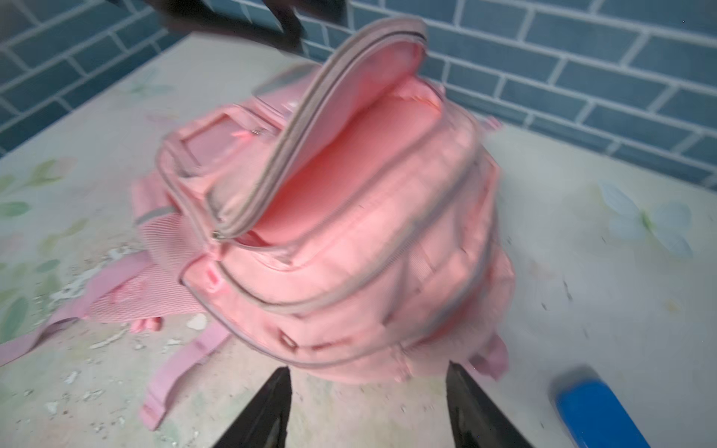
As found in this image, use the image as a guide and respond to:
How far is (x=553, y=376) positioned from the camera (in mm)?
244

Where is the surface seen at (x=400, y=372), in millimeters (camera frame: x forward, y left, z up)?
(189, -27, -96)

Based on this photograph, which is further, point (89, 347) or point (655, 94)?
point (655, 94)

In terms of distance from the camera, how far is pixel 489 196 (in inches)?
8.76

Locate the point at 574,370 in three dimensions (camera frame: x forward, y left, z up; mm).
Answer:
(246, -206, -124)

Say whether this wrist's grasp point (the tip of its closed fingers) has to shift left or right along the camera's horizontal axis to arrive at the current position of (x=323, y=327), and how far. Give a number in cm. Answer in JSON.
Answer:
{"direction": "left", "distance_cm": 2.8}

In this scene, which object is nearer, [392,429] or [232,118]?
[392,429]

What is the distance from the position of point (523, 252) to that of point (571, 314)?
75mm

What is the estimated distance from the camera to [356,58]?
0.150 m

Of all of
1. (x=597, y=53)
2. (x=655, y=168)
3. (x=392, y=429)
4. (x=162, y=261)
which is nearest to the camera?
(x=392, y=429)

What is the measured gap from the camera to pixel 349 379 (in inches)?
7.56

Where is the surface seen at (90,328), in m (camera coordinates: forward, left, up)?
(0.283, 0.309, -0.099)

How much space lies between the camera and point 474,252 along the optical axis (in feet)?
0.655

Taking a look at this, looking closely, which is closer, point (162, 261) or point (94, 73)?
point (162, 261)

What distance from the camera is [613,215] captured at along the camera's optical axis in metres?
0.325

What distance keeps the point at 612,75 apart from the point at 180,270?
1.856 feet

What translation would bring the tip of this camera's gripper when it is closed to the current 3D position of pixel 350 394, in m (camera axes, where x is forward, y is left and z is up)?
(0.149, 0.013, -0.094)

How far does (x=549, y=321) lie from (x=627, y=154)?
31.2 centimetres

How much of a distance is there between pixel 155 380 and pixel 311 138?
275mm

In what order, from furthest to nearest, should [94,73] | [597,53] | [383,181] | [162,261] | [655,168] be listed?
[94,73]
[655,168]
[597,53]
[162,261]
[383,181]

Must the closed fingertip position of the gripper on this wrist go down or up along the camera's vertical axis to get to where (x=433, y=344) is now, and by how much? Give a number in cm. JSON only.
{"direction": "down", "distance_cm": 2.9}

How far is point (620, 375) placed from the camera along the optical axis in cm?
24.3

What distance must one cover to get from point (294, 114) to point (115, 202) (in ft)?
1.253

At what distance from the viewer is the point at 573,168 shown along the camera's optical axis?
1.186ft

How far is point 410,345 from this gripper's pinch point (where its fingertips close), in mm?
103

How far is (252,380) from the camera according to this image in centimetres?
25.2

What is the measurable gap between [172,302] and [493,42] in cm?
53.5
